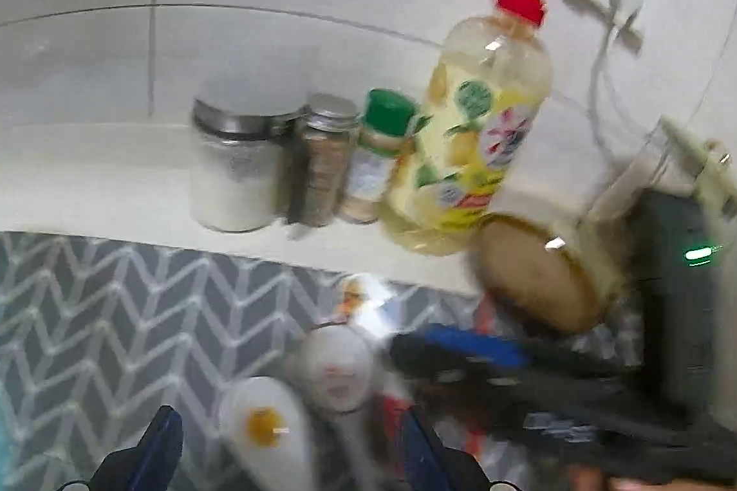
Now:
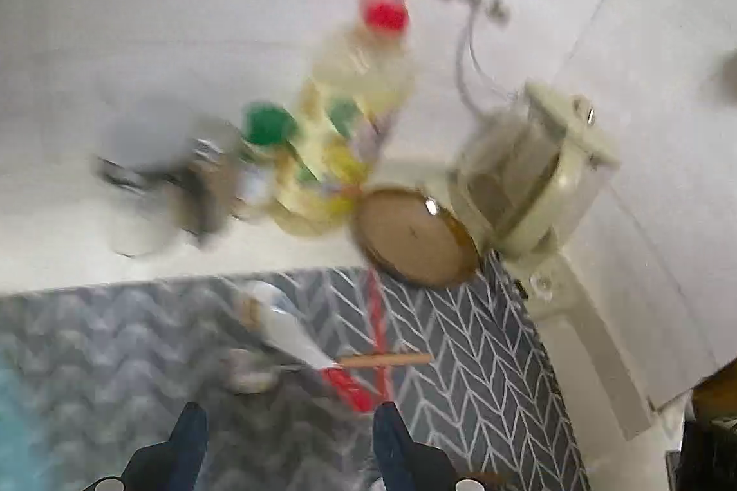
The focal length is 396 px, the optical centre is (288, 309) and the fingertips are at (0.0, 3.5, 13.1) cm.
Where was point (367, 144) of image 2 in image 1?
[497, 149]
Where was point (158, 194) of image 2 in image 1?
[254, 148]
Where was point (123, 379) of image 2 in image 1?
[164, 352]
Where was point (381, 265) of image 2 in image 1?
[496, 296]
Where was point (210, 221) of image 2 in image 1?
[310, 211]
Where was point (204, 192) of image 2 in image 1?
[309, 173]
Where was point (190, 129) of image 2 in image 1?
[305, 100]
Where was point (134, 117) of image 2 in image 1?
[245, 78]
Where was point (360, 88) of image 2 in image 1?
[494, 78]
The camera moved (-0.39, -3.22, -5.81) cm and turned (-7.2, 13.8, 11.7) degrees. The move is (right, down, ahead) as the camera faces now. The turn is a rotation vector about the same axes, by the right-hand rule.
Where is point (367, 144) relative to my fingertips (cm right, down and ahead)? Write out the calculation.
Same point in image 1: (497, 149)
Lens distortion: too large to triangulate
Estimated depth ~ 29.7 cm
Right of the camera ~ 6.4 cm
Down from the camera ~ -13.3 cm
Offset = (right, down, depth) - fingertips = (6.4, -13.3, 29.7) - (0.0, 3.5, 13.1) = (6.4, -16.8, 16.6) cm
If I closed now, would that point be between the fingertips? no
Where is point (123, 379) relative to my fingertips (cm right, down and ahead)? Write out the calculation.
Same point in image 1: (164, 352)
Lens distortion: too large to triangulate
Estimated depth ~ 26.3 cm
Right of the camera ~ -11.8 cm
Down from the camera ~ 5.1 cm
Offset = (right, down, depth) - fingertips = (-11.8, 5.1, 26.3) - (0.0, 3.5, 13.1) = (-11.8, 1.6, 13.2) cm
If I closed now, would that point be between the fingertips? no
